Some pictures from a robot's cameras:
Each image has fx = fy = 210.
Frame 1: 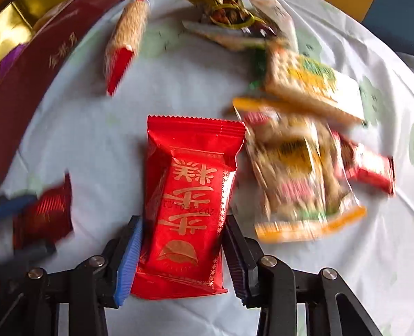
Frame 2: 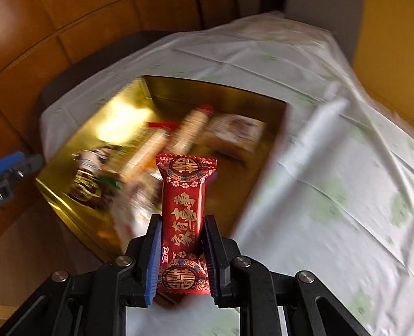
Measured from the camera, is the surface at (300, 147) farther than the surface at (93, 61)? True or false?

false

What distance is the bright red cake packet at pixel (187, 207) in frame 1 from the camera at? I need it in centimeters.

It's 10.9 centimeters away.

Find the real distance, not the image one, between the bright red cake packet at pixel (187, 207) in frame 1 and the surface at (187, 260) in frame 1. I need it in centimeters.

Best guess: 2.8 centimeters.

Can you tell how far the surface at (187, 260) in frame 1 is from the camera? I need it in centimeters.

Depth: 10.2 centimeters.

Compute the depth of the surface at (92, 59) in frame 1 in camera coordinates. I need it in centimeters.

Close to 15.8 centimeters.

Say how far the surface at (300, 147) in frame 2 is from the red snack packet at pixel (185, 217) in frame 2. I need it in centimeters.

My estimate is 22.2 centimeters.

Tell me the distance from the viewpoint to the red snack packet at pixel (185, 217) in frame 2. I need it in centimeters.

Depth: 10.9 centimeters.

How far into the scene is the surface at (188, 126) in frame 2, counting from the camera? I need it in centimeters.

Roughly 28.4 centimeters.

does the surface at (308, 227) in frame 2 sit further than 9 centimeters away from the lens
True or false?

true

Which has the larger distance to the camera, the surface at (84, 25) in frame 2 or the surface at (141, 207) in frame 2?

I think the surface at (84, 25) in frame 2.

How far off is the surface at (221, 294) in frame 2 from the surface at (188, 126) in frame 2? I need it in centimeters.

approx 24.1 centimeters

